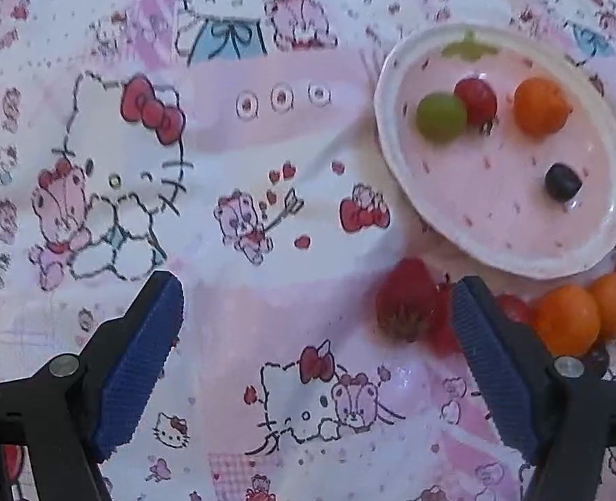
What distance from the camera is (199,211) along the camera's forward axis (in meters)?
0.229

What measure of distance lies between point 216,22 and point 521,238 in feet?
0.798

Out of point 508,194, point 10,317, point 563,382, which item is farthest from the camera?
point 508,194

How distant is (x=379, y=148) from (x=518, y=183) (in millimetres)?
101

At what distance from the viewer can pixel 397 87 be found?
9.85 inches

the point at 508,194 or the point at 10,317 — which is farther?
the point at 508,194

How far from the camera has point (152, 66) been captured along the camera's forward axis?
231 mm

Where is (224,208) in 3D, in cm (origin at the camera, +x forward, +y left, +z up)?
(23.2, 4.6, 2.3)

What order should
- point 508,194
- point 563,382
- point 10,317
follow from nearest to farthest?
point 563,382 < point 10,317 < point 508,194

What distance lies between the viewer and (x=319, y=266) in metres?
0.213

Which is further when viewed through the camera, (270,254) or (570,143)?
(570,143)

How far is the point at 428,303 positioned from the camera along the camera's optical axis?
20.2 cm

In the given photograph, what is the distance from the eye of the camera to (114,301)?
0.184 m

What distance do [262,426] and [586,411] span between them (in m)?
0.156

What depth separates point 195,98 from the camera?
0.236m

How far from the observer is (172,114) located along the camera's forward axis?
0.230 metres

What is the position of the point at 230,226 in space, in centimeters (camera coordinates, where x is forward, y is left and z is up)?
(22.8, 4.2, 1.3)

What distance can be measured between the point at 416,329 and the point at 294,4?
0.745ft

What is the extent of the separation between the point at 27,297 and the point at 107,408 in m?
0.154

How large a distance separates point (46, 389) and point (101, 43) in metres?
0.234

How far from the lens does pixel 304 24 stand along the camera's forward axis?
0.254m

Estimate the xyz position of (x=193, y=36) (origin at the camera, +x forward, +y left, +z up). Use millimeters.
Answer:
(245, 77, 137)

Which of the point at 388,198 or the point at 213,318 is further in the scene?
the point at 388,198
